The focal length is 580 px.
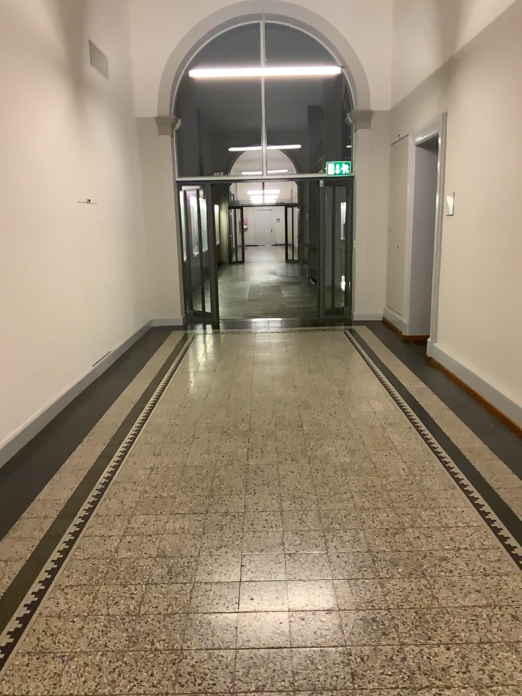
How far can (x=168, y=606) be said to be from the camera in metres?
2.33

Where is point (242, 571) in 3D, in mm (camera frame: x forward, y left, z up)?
(2553, 79, -1017)

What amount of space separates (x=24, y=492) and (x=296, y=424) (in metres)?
1.96

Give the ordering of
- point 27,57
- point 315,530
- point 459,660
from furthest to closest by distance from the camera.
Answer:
point 27,57 > point 315,530 > point 459,660

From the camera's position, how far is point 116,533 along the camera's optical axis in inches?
114

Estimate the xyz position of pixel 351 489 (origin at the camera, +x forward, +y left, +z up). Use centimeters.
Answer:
(330, -52, -85)

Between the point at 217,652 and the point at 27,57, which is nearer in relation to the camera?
the point at 217,652

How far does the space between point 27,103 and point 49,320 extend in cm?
164

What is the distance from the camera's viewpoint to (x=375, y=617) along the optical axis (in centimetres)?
223

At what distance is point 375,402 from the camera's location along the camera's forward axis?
15.8ft

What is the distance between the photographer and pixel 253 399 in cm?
500

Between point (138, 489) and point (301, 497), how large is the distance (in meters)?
0.95

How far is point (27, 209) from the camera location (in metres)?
4.26

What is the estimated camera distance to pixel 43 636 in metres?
2.17

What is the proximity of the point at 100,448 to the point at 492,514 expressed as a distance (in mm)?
2503

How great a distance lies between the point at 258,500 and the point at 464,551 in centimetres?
110

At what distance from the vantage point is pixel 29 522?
300 cm

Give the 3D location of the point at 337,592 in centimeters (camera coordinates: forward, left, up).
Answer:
(238, -32, -104)

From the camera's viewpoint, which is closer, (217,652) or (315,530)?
(217,652)

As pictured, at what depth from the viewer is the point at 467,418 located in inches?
173

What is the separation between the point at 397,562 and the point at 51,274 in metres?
3.50

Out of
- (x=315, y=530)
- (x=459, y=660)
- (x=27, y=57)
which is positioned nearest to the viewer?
(x=459, y=660)
